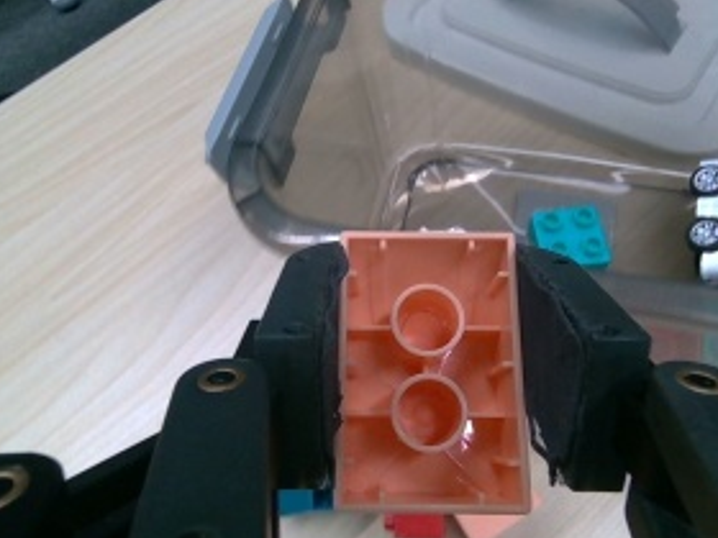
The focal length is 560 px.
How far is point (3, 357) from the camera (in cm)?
30.7
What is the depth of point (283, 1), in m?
0.239
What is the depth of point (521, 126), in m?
0.334
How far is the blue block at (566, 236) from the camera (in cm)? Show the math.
Actual size ≈ 3.6 cm
Endpoints: (529, 236), (606, 236)
Size in pixels = 606 − 529 = 77 px
Distance = focal length × actual size ÷ size in pixels = 560 × 3.6 ÷ 77 = 26.2 cm
